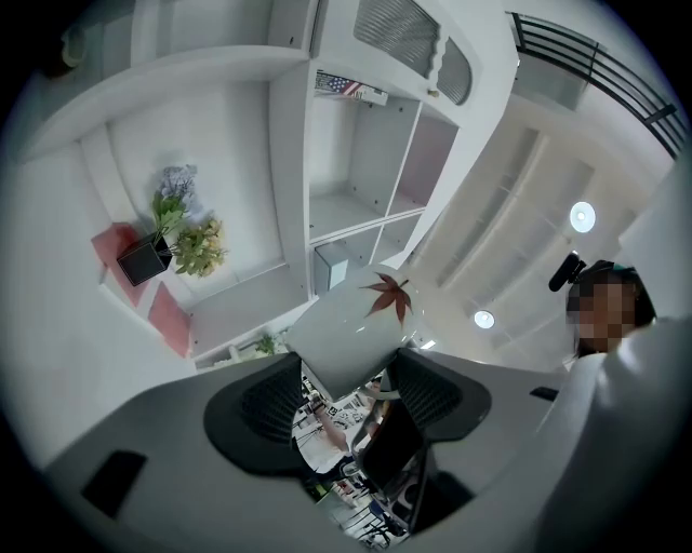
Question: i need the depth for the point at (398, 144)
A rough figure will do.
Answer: 41 cm

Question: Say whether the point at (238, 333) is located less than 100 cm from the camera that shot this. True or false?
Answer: true

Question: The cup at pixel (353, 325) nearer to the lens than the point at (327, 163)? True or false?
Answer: true

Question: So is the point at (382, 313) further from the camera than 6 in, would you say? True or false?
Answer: false

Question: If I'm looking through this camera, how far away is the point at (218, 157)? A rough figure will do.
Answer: 32 cm

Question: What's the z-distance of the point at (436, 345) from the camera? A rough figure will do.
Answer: 584 cm

